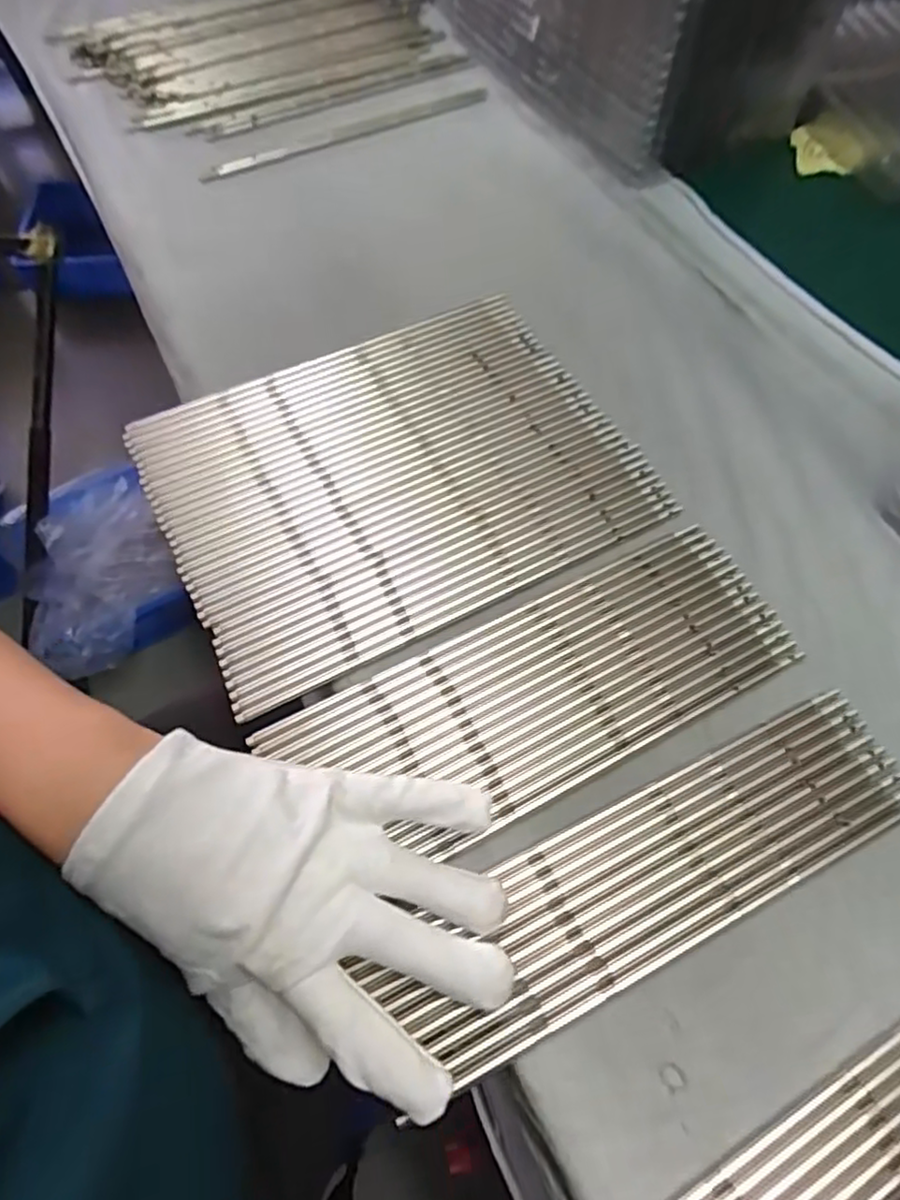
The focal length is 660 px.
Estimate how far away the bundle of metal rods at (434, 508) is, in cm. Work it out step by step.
Opposite edges: (196, 616), (629, 441)
True size: about 26.6 cm
Size in pixels = sqrt((629 - 196)^2 + (616 - 441)^2) = 467 px
Distance from the camera = focal length * true size / size in pixels = 660 * 26.6 / 467 = 37.6 cm
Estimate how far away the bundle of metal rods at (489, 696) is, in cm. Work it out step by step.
Opposite edges: (264, 757), (710, 538)
True size: about 23.8 cm
Size in pixels = sqrt((710 - 264)^2 + (757 - 538)^2) = 497 px
Distance from the camera = focal length * true size / size in pixels = 660 * 23.8 / 497 = 31.6 cm
